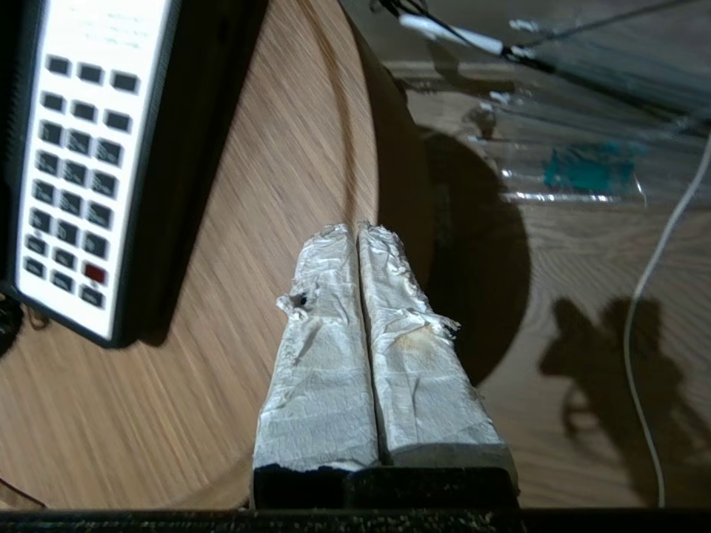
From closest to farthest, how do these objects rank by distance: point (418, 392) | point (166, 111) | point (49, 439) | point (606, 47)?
point (418, 392) < point (166, 111) < point (49, 439) < point (606, 47)

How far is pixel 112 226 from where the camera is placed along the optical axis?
216 mm

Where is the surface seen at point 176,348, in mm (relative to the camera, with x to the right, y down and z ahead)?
(-95, 44, 246)

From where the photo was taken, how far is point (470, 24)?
55.7 centimetres

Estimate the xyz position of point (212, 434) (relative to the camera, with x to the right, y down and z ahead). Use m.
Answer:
(-0.073, 0.085, 0.236)

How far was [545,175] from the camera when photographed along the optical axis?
2.231 feet

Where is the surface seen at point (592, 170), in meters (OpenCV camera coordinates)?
(0.307, -0.125, 0.649)

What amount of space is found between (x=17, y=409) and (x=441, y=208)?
65.0 centimetres

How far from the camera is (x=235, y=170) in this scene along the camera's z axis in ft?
0.775

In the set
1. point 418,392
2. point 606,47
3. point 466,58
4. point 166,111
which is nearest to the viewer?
point 418,392

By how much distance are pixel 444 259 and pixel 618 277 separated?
24.9 cm

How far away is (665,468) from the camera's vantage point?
0.721 metres

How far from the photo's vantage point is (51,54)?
21.5 cm

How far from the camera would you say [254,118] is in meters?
0.232

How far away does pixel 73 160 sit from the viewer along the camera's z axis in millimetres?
220

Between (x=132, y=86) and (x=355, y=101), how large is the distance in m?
0.098

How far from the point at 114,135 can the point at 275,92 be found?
0.078 meters

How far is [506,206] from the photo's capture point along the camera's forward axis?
0.757m

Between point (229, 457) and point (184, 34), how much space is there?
199 mm

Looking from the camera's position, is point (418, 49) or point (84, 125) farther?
point (418, 49)

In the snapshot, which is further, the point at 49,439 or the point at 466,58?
the point at 466,58

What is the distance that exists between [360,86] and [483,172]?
59.4 cm

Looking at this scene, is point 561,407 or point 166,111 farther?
point 561,407
